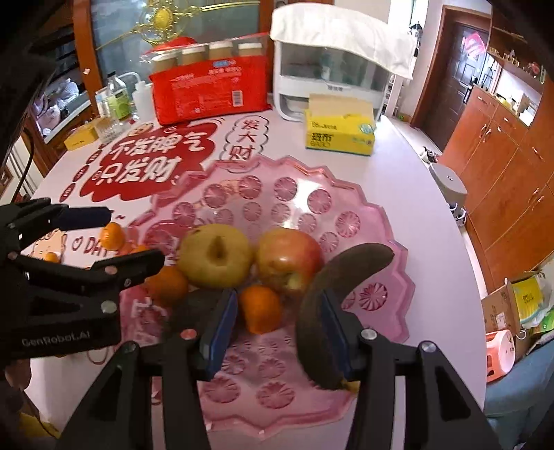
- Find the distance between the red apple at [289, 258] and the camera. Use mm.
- 174 millimeters
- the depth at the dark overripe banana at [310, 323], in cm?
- 14.4 centimeters
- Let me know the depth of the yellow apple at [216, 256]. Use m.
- 0.180 meters
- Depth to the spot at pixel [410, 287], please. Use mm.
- 155 millimeters
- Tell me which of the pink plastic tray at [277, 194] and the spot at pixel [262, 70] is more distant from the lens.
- the spot at pixel [262, 70]
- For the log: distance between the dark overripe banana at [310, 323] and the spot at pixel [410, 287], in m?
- 0.094 meters
